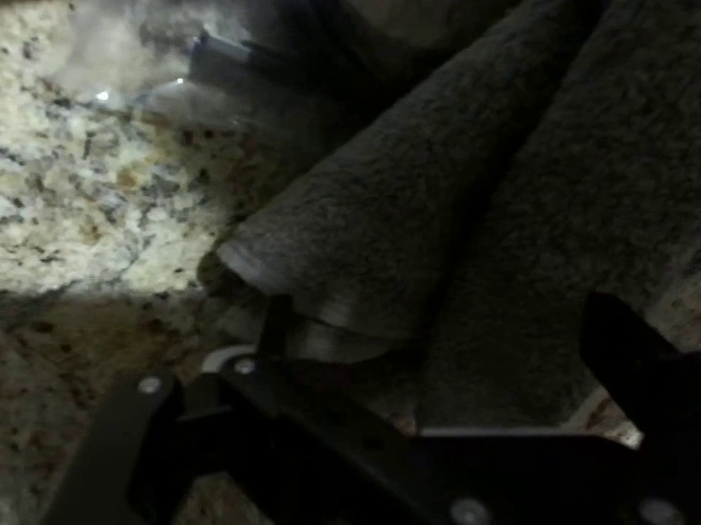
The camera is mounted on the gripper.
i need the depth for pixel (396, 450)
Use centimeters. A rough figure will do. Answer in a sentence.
Pixel (396, 450) sits 8 cm from the camera.
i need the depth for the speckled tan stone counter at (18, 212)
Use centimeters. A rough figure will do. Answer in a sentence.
In camera coordinates, the speckled tan stone counter at (18, 212) has a depth of 17 cm.
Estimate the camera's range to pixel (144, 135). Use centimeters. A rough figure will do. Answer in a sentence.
Pixel (144, 135) appears at a camera distance of 17 cm.
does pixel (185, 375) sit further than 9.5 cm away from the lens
yes
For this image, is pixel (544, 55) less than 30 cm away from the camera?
yes
